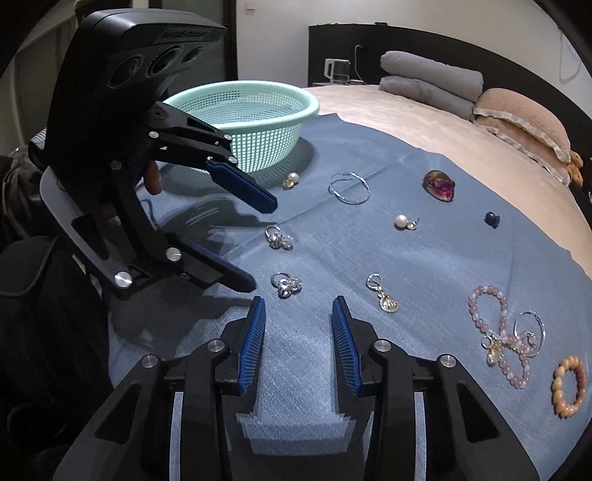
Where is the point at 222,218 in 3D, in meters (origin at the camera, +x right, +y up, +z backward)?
(-0.068, 0.025, -0.202)

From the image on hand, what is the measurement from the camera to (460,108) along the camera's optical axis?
2.665 ft

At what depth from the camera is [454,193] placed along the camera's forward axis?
23.1 centimetres

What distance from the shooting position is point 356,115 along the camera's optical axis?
49.3 centimetres

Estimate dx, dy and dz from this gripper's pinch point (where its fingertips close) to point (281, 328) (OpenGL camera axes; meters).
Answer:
(-0.010, -0.014, -0.003)

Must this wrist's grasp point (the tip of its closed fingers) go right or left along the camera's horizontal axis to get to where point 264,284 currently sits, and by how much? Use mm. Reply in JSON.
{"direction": "left", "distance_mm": 23}

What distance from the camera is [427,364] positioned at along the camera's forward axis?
2.68 inches

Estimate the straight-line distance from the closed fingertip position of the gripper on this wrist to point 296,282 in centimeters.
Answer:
2.8

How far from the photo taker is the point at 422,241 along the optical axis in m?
0.186

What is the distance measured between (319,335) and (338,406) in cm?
4.5

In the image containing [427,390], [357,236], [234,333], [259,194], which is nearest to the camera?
[427,390]

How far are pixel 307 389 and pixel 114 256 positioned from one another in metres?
0.116

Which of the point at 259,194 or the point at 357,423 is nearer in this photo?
the point at 357,423

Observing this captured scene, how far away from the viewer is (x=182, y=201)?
8.74 inches

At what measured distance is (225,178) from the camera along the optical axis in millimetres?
144

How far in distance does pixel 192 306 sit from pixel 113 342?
72 mm

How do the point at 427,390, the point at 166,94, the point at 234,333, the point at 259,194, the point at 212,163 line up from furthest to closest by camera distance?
the point at 166,94
the point at 259,194
the point at 212,163
the point at 234,333
the point at 427,390

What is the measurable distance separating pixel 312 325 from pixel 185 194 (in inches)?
7.76

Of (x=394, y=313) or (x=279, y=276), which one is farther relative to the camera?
(x=279, y=276)

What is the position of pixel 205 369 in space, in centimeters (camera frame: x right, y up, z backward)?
(-3.1, -4.2, -6.5)

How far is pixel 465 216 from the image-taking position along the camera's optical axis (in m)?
0.214

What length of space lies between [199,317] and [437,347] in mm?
158

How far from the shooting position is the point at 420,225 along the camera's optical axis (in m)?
0.202

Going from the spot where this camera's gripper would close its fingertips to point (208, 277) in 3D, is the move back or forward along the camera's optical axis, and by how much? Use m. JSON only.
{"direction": "back", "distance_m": 0.020}

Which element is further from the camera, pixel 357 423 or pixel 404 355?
pixel 357 423

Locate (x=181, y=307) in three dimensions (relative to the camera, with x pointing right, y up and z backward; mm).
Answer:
(-79, -42, -138)

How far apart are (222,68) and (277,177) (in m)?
1.827
